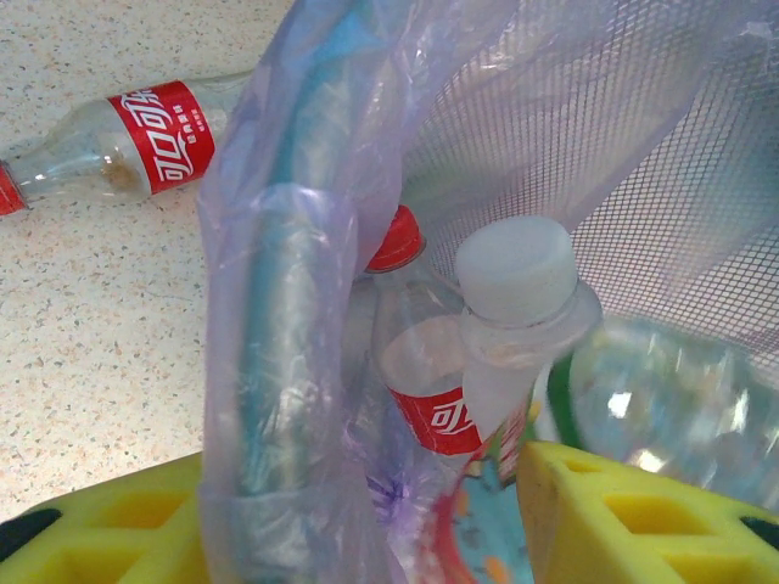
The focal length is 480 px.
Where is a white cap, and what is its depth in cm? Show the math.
Pixel: (515, 267)
Edges: (461, 286), (574, 258)
Size in pixels = √((574 - 461)² + (286 - 258)²) = 116 px
Actual size ≈ 4.0 cm
Distance from the camera = focal length · actual size / size in pixels = 480 · 4.0 / 116 = 16.6 cm
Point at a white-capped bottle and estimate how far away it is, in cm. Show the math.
Pixel: (531, 307)
Edges: (460, 330), (599, 321)
Size in pixels = √((599 - 460)² + (330 - 321)²) = 139 px
Actual size ≈ 5.1 cm
Distance from the camera = focal length · actual size / size in pixels = 480 · 5.1 / 139 = 17.6 cm
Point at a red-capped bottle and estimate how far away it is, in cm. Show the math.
Pixel: (128, 146)
Edges: (114, 96), (137, 198)
Size in pixels = √((137 - 114)² + (198 - 96)²) = 105 px
Actual size ≈ 6.0 cm
Distance from the camera = focal length · actual size / size in pixels = 480 · 6.0 / 105 = 27.4 cm
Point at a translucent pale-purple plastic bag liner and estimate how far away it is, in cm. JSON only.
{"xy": [301, 194], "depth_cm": 6.3}
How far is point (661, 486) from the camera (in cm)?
7.0
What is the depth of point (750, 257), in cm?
21.4
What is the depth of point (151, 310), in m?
0.305
